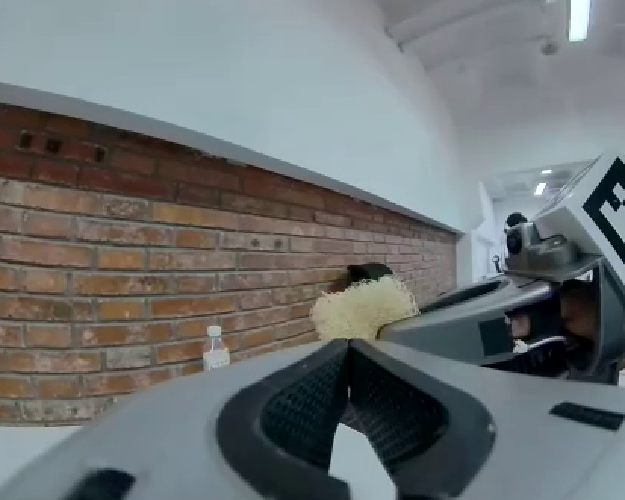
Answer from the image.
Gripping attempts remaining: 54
Is point [445, 261] more distant from the camera than 300 cm? (yes/no)
No.
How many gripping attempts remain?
54 attempts
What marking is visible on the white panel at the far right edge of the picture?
It bears a bold black angular marking resembling part of a printed square marker.
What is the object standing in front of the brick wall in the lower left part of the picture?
A small bottle with a white cap
Could you estimate how far the sponge at [363, 308] is from the camera, in cm?
About 14.1 cm.
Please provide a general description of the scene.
The photo shows an indoor space with a red and orange brick wall beneath a smooth white upper wall. A dark gripper fills the foreground, with a pale yellow, stringy-textured item just beyond it and a small bottle to the left. Grey and black equipment stands on the right, and bright ceiling lights are visible above.
From this vantage point, how far off is point [356, 50], in cm?
About 88.5 cm.
